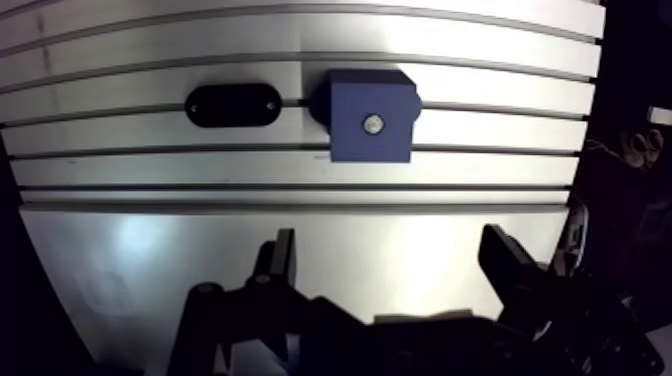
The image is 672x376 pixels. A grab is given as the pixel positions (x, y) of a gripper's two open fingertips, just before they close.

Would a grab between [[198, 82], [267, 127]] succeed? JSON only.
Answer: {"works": false, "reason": "slips"}

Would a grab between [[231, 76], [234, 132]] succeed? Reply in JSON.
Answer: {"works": true}

